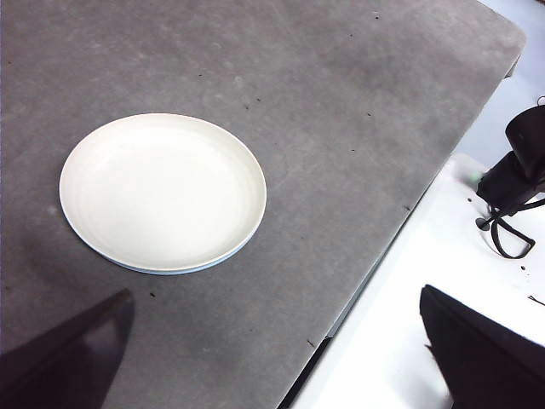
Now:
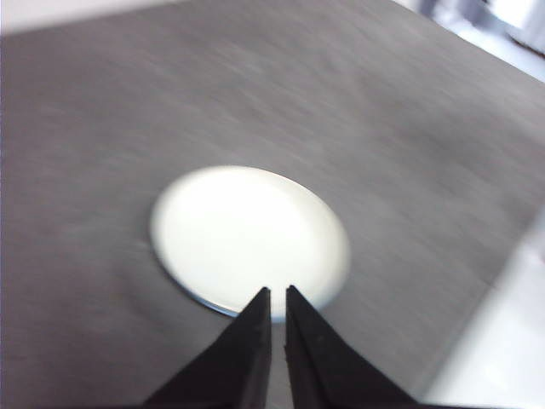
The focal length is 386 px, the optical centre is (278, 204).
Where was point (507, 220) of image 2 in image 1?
[429, 145]
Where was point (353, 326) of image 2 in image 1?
[279, 264]
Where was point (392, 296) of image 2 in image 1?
[317, 231]
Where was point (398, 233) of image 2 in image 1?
[323, 168]
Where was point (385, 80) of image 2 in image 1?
[311, 1]
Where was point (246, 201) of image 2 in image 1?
[164, 148]
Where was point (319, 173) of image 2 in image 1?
[242, 111]
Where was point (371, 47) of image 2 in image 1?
out of view
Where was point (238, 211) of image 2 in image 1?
[155, 160]
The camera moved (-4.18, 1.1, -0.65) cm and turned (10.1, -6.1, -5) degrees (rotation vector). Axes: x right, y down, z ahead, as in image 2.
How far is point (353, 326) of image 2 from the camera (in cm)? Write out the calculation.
Same point in image 1: (279, 264)
Lens distortion: small
Corrected for the turn = (279, 264) rotated by (-10.1, 6.1, 5) degrees = (313, 339)
Parallax in x = 313 - 353 = -40 px
Pixels from centre = 313 - 278 = 35 px
Depth = (focal length * move right - pixels from centre * move ahead) / parallax = (386 * (-4.18) - 35 * (-0.65)) / (-40) = (-1613.48 - (-22.75)) / (-40) = -1590.73 / (-40) = 39.8 cm
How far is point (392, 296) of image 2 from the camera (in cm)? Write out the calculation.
Same point in image 1: (317, 231)
Lens distortion: small
Corrected for the turn = (317, 231) rotated by (-10.1, 6.1, 5) degrees = (355, 307)
Parallax in x = 355 - 392 = -37 px
Pixels from centre = 355 - 278 = 77 px
Depth = (focal length * move right - pixels from centre * move ahead) / parallax = (386 * (-4.18) - 77 * (-0.65)) / (-37) = (-1613.48 - (-50.05)) / (-37) = -1563.43 / (-37) = 42.3 cm
